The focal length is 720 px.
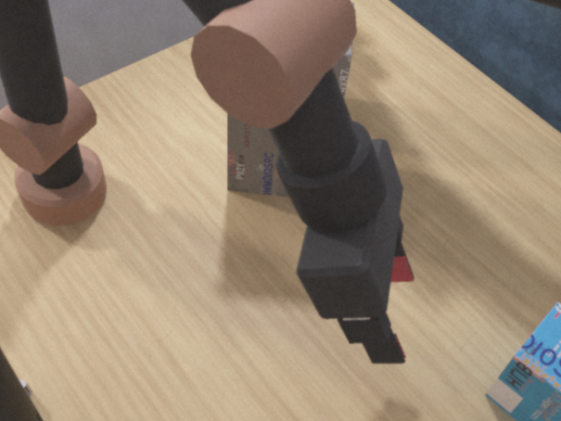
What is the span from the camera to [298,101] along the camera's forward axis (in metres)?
0.33

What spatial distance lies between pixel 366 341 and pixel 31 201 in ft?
1.07

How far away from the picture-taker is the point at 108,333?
1.903 feet

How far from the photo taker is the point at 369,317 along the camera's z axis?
410 mm

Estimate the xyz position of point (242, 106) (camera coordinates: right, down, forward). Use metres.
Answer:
(-0.018, -0.050, 0.342)

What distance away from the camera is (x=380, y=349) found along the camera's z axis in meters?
0.47

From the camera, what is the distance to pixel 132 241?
63.3 cm

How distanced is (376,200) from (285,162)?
0.06 meters

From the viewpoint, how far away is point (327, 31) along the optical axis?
330 millimetres

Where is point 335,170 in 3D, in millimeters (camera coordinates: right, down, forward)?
(29, -21, 375)

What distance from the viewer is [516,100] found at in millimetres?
768

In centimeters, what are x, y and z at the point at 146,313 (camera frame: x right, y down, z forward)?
(-10.9, 8.5, 59.2)

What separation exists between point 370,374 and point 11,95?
34.6cm

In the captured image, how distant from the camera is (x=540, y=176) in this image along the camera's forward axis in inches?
27.76

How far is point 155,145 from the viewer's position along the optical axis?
2.297ft
